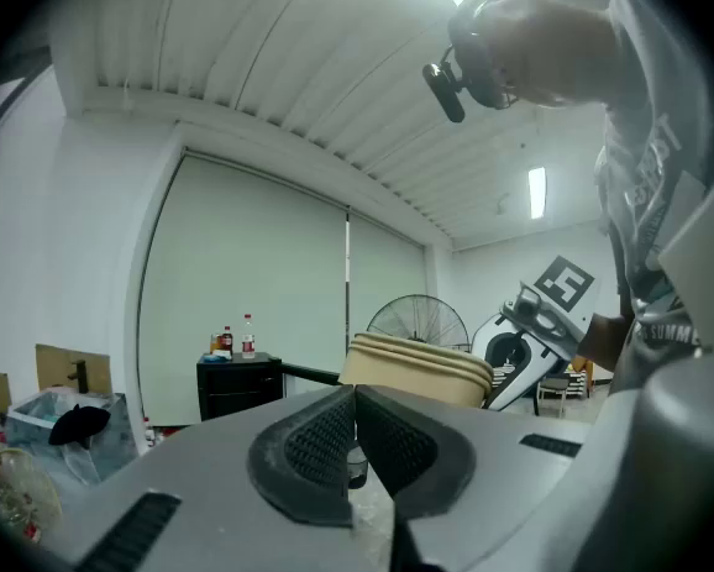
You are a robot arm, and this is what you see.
Prompt: If you measured from the camera, would the spot at <369, 236> or the spot at <310, 361> be closer?
a: the spot at <310, 361>
b: the spot at <369, 236>
Response: a

Prompt: If you measured from the camera, would the spot at <334, 334> or the spot at <198, 336> be closer?
a: the spot at <198, 336>
b: the spot at <334, 334>
Response: a

Prompt: If you measured from the camera, would the spot at <408, 226> or the spot at <195, 300> be closer?
a: the spot at <408, 226>
b: the spot at <195, 300>
Response: b

Prompt: How long would a straight line from the spot at <198, 336> to the spot at <310, 361> be?
a: 1.35m
b: 0.93m
Response: b

Prompt: Estimate the camera's range to the spot at <341, 361>.
a: 1.78m
b: 0.40m
c: 0.84m
d: 0.19m
Response: a

